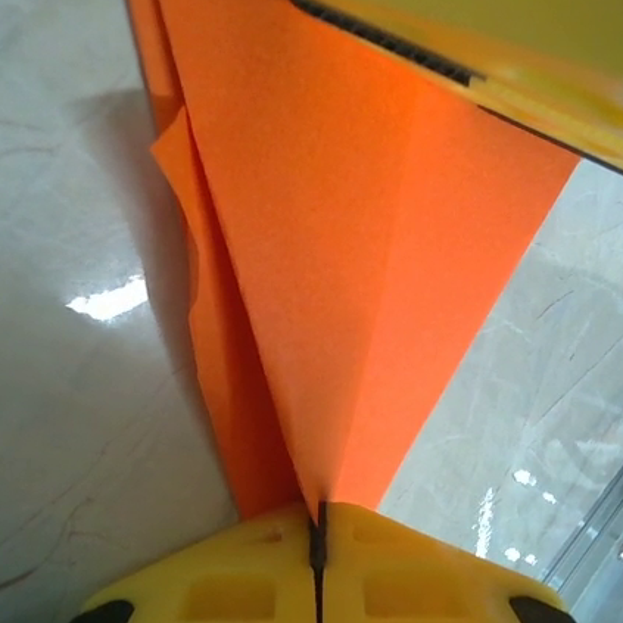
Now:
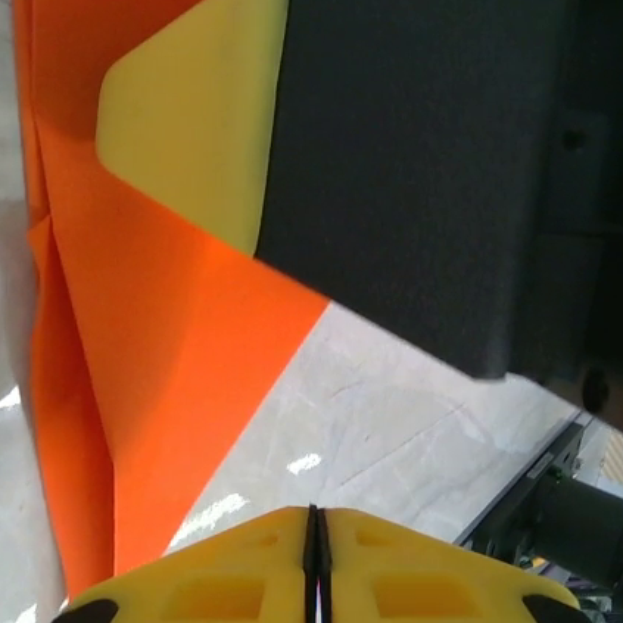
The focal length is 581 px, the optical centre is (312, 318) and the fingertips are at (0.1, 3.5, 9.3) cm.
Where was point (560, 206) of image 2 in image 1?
out of view
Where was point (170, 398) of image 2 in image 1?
[368, 358]
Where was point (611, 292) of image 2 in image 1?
out of view
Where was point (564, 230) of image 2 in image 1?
out of view
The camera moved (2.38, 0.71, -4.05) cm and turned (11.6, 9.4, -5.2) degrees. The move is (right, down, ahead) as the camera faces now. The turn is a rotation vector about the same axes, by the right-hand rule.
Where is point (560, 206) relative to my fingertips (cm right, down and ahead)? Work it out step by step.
Match in image 1: out of view, so can't triangulate
Depth by eye ≈ 7.3 cm
Right of the camera = (x − centre x) × depth ÷ focal length = (560 − 312) × 7.3 ÷ 581 = 3.1 cm
Down from the camera = (y − centre y) × depth ÷ focal length = (206 − 318) × 7.3 ÷ 581 = -1.4 cm
Offset = (right, down, depth) − fingertips = (3.1, -1.4, 7.3) − (0.1, 3.5, 9.3) = (3.0, -4.9, -2.0) cm
Between the fingers? no
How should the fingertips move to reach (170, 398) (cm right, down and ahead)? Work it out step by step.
Match in image 1: (368, 358)
Lens distortion: small
Without the rotation = (368, 358) rotated by (-11.6, -9.4, 5.2) degrees = (263, 480)
Disparity in x = 263 − 170 = 93 px
Pixels from centre = 263 − 312 = -49 px
Depth = (focal length × move right − pixels from centre × move ahead) ÷ disparity = (581 × 2.38 − (-49) × (-4.05)) ÷ 93 = (1382.78 − 198.45) ÷ 93 = 1184.33 ÷ 93 = 12.7 cm
Right of the camera = (x − centre x) × depth ÷ focal length = (170 − 312) × 12.7 ÷ 581 = -3.1 cm
Down from the camera = (y − centre y) × depth ÷ focal length = (398 − 318) × 12.7 ÷ 581 = 1.7 cm
Offset = (right, down, depth) − fingertips = (-3.1, 1.7, 12.7) − (0.1, 3.5, 9.3) = (-3.2, -1.8, 3.4) cm
Between the fingers? no
